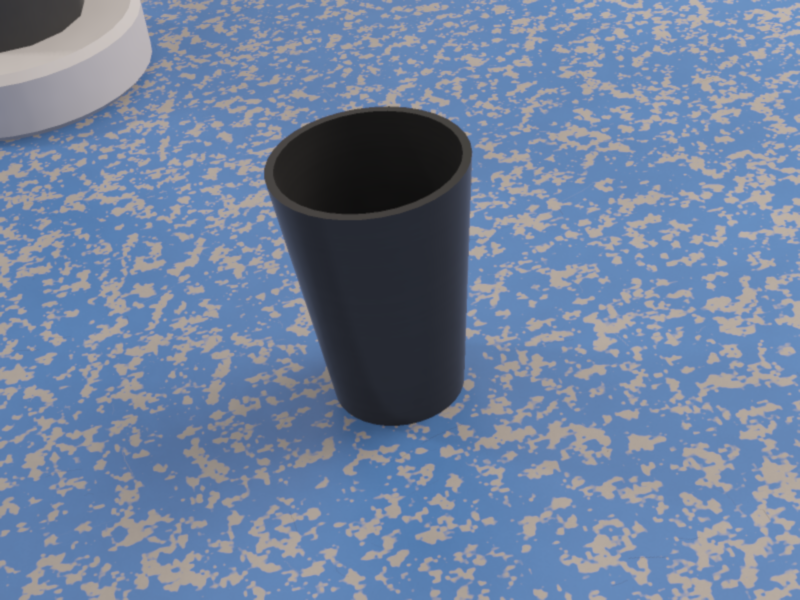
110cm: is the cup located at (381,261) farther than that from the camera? Nope.
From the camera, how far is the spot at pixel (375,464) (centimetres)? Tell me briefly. Roughly 47.3cm.
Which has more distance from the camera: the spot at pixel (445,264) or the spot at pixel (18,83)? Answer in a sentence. The spot at pixel (18,83) sits farther back.
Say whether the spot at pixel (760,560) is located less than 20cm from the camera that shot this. Nope.
